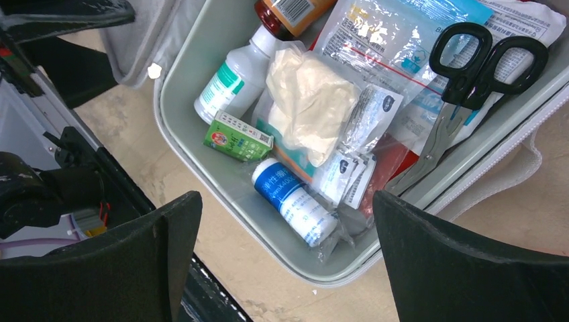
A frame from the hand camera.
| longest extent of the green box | 5.5 cm |
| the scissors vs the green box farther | The green box |
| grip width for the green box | 3.2 cm |
